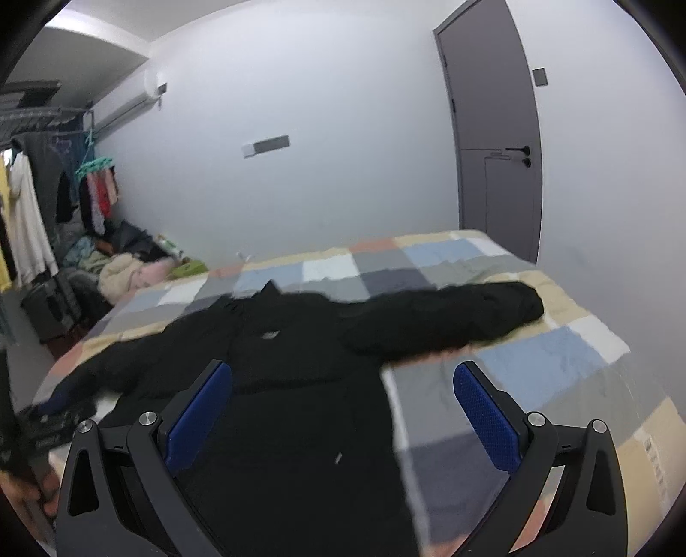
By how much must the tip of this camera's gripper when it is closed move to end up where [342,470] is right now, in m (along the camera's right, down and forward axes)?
(0.001, 0.189, 0.136)

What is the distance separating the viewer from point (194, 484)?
225 mm

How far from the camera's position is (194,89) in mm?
1328

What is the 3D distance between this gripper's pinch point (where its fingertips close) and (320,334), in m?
0.391

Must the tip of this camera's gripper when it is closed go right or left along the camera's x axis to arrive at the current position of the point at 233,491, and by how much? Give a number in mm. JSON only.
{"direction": "left", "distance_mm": 128}

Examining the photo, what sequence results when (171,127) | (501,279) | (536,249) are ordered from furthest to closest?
(171,127) → (536,249) → (501,279)

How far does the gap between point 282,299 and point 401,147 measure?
5.176 feet

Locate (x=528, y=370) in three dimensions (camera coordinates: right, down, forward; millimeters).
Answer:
(338, 153, 368)

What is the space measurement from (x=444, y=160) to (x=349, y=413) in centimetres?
195.2

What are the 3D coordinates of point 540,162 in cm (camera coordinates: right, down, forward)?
(96.4, -59.2, 88.7)

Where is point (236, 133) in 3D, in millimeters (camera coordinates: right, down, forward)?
(-738, -1087, 1543)

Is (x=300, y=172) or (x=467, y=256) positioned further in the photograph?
(x=300, y=172)

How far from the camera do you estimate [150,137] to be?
1426 mm

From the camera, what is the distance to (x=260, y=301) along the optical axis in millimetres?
657

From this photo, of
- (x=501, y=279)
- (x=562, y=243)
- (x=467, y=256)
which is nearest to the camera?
(x=501, y=279)

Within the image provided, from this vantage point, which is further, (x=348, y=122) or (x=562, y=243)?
(x=348, y=122)

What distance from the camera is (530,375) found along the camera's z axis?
356mm

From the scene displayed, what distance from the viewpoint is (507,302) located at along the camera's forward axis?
474mm

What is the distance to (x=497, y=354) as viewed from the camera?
0.424 meters

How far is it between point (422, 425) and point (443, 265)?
53.5 cm

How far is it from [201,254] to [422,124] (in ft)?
6.480

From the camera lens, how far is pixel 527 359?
39.0cm

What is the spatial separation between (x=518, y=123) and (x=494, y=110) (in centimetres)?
23.1

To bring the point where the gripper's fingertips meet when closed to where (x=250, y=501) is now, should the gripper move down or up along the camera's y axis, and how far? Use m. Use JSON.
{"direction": "down", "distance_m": 0.211}

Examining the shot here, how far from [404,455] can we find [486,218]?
1.694 meters

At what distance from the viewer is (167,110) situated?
1.360 m

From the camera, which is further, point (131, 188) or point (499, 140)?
point (131, 188)
